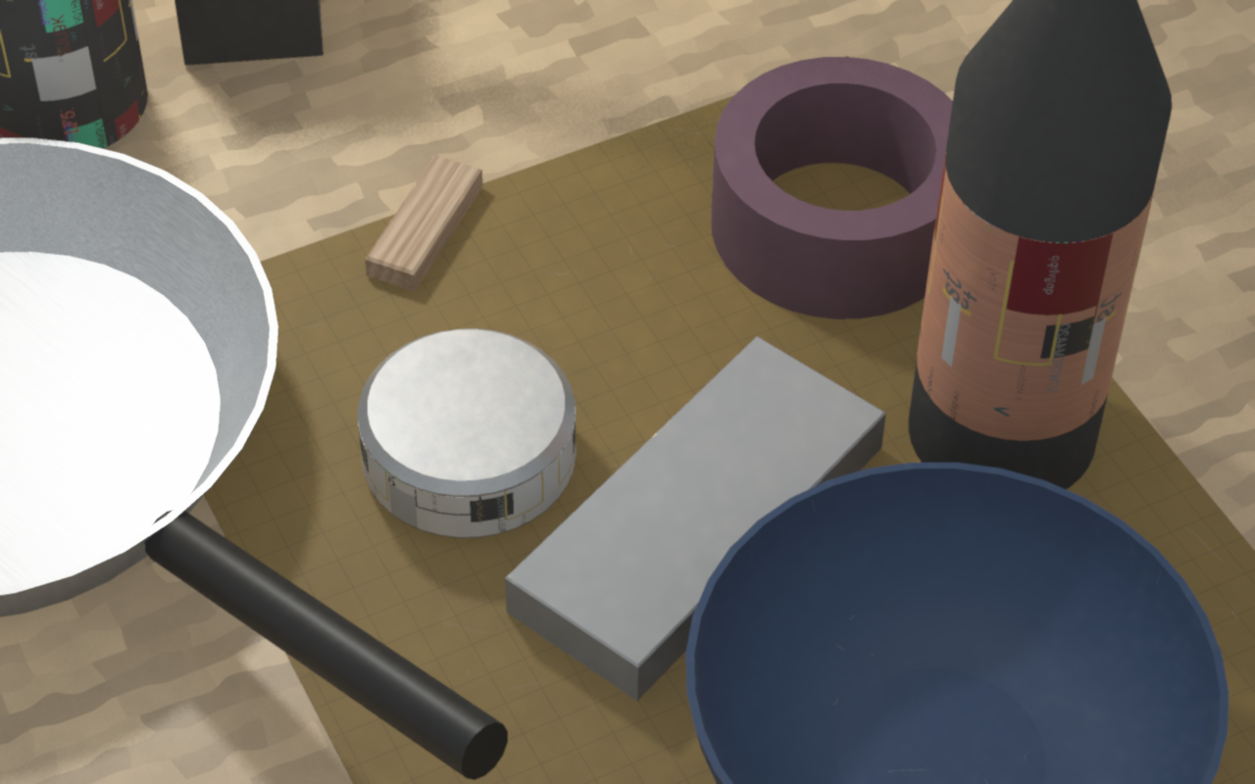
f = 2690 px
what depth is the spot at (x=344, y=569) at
104.0 centimeters
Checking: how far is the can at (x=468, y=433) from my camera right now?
103.9 centimeters
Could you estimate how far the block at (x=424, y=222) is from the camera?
114.3 centimeters
